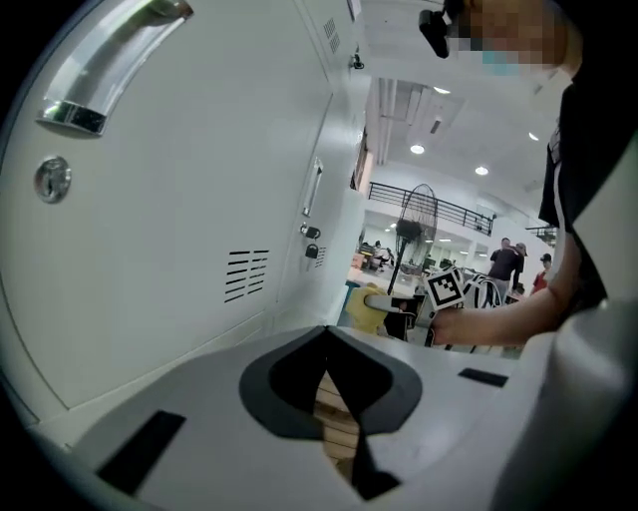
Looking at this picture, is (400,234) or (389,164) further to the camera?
(389,164)

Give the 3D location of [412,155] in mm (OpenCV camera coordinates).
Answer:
(3400, -3753, 4581)

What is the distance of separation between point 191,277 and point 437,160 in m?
6.807

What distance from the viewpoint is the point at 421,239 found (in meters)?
1.210

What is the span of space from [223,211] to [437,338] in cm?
37.6

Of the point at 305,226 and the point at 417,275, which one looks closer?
the point at 305,226

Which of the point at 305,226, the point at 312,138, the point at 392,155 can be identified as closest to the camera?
the point at 312,138

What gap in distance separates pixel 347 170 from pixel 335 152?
0.558ft

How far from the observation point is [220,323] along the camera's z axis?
0.143 meters

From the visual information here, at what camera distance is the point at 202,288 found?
115mm

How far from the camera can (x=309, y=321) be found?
55.3 cm

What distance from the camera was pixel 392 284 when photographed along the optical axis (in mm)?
1316

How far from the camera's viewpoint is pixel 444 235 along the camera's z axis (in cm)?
455.2

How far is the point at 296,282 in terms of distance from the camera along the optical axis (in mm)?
327

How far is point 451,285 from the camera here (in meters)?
0.226

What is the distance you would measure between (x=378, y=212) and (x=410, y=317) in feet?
20.894

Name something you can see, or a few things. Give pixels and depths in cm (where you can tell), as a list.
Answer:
- cloth (367, 308): 31.0 cm
- door (149, 219)

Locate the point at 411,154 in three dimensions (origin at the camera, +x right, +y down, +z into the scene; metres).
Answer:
(3.350, -3.777, 4.563)
